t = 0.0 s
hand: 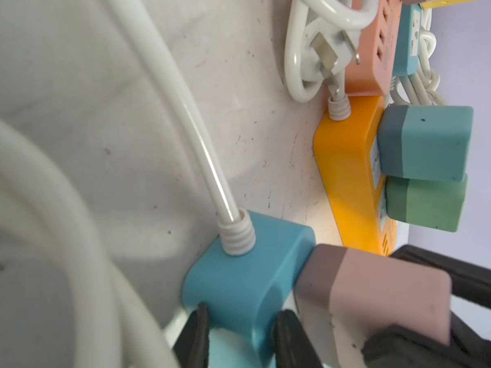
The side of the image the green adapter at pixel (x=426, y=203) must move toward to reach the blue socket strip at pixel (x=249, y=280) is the left.
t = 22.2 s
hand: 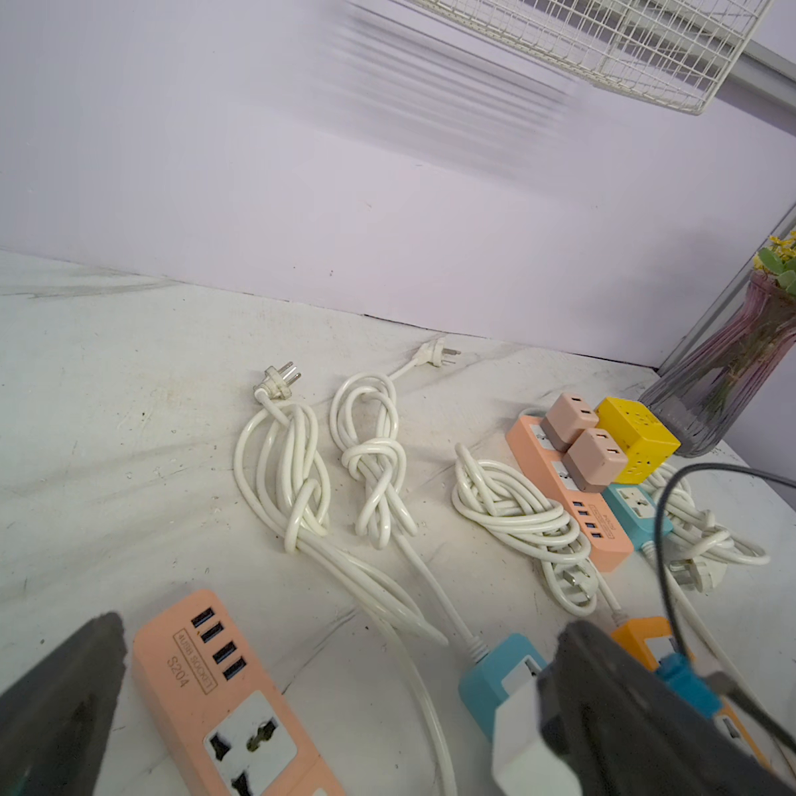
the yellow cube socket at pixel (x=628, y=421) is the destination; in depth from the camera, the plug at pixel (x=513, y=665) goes farther
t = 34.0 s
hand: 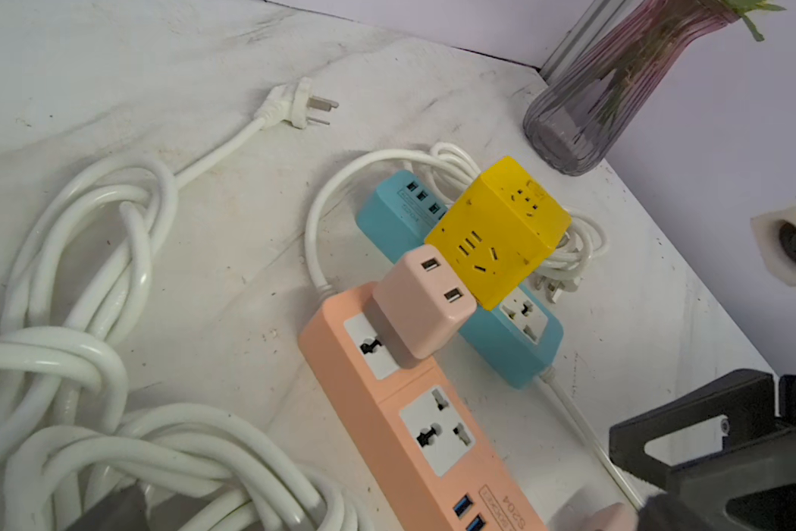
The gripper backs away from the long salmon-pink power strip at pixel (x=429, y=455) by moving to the left.
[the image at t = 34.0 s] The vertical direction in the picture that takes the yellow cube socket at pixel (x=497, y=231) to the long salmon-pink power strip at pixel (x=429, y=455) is down.
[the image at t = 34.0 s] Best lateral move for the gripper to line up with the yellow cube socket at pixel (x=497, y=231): right.
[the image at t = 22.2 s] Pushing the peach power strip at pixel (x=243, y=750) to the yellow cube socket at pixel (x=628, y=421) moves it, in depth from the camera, farther
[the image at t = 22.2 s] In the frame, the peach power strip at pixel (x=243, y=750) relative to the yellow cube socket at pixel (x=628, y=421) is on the left.
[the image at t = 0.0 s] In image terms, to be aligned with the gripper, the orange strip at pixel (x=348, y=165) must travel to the left.
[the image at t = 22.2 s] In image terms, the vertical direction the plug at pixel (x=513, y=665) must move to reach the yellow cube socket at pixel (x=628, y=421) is up.
